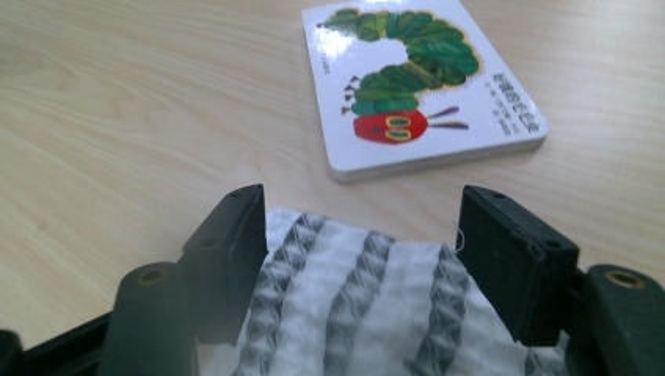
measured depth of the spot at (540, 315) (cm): 7
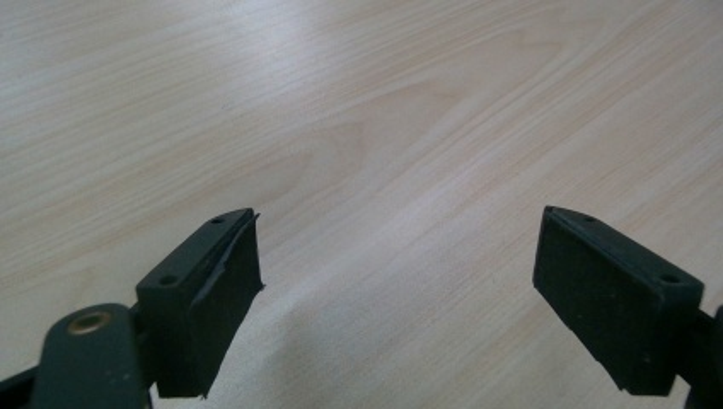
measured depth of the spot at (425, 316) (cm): 13
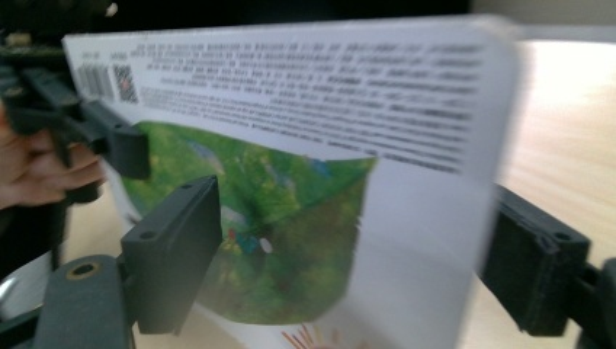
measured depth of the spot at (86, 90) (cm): 14
